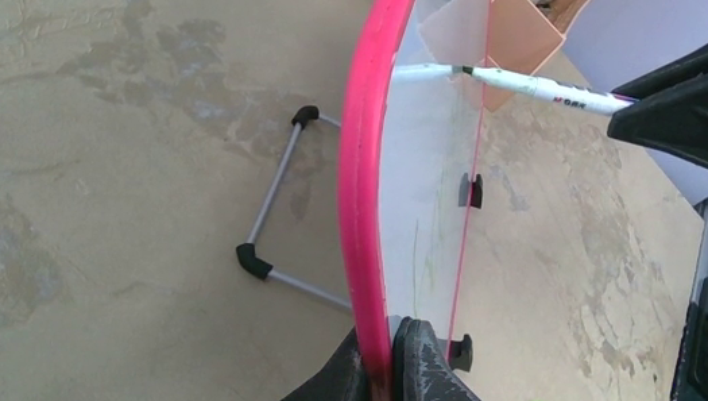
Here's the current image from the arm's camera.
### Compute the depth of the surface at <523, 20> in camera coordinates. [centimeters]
Approx. 60.7 cm.

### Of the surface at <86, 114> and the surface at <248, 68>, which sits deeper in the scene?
The surface at <248, 68>.

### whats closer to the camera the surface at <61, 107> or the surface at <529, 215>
The surface at <61, 107>.

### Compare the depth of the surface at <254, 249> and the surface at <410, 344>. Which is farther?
The surface at <254, 249>.

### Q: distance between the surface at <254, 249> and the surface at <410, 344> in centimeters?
Approx. 26.0 cm.

